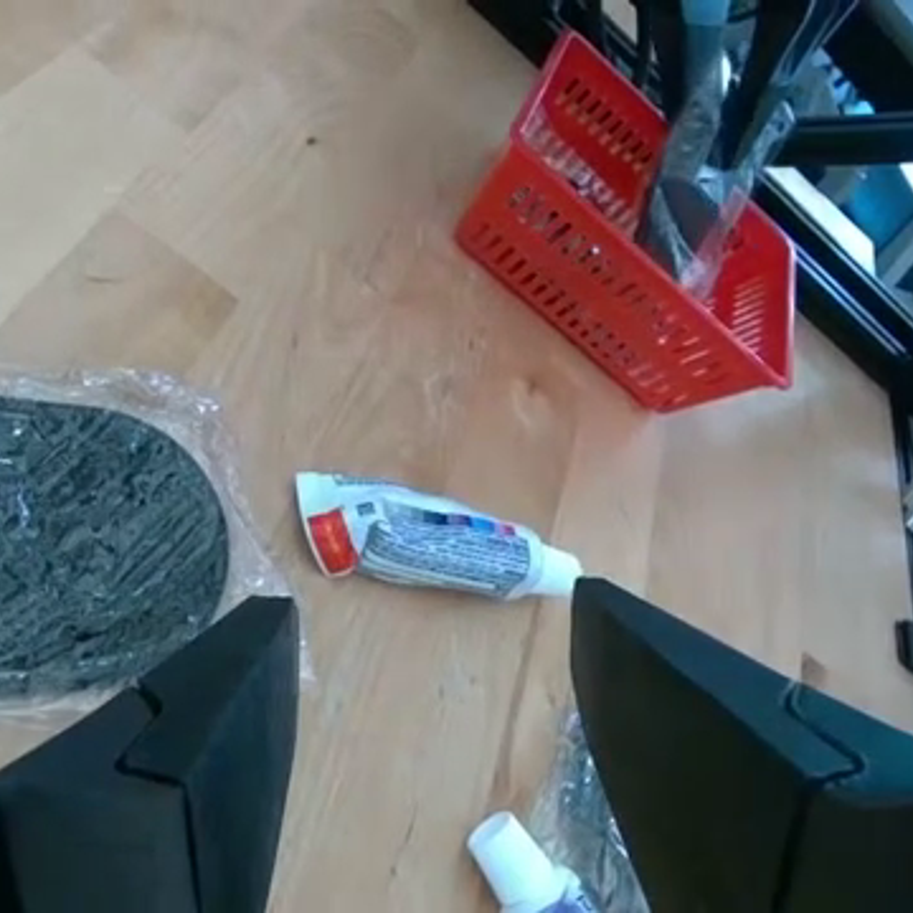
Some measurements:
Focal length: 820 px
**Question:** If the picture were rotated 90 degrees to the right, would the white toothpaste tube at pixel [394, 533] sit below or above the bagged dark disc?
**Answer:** Below

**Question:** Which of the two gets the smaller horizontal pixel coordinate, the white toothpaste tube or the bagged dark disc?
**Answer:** The bagged dark disc

